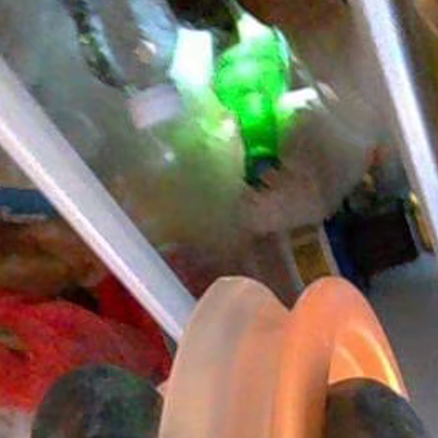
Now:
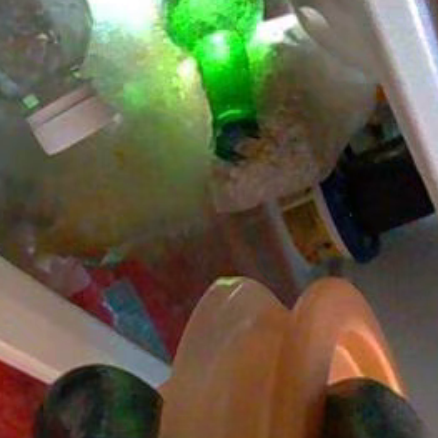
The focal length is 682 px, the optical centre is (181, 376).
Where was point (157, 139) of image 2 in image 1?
[200, 166]
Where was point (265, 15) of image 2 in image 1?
[291, 87]
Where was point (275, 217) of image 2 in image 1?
[285, 244]
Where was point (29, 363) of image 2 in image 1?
[111, 263]
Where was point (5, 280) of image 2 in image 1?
[104, 199]
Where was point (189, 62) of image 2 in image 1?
[230, 118]
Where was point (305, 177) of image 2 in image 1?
[313, 209]
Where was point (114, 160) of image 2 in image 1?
[166, 175]
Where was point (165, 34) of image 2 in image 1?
[214, 94]
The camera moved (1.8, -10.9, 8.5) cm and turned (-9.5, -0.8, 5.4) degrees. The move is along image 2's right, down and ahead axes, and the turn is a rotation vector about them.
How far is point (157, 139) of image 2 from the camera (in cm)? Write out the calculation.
In image 1: (200, 166)
Lens distortion: small
Corrected for the turn = (200, 166) rotated by (9.5, 0.8, -5.4) degrees = (184, 33)
Disparity in y = 33 - 139 = -106 px
Pixels from centre = 33 - 376 = -343 px
Depth = (focal length * move down - pixels from centre * move ahead) / disparity = (682 * (-10.9) - (-343) * 8.5) / (-106) = (-7433.8 - (-2915.5)) / (-106) = -4518.3 / (-106) = 42.6 cm
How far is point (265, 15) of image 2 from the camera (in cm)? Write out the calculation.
In image 1: (291, 87)
Lens distortion: small
Corrected for the turn = (291, 87) rotated by (9.5, 0.8, -5.4) degrees = (275, -69)
Disparity in y = -69 - 15 = -84 px
Pixels from centre = -69 - 376 = -445 px
Depth = (focal length * move down - pixels from centre * move ahead) / disparity = (682 * (-10.9) - (-445) * 8.5) / (-84) = (-7433.8 - (-3782.5)) / (-84) = -3651.3 / (-84) = 43.5 cm
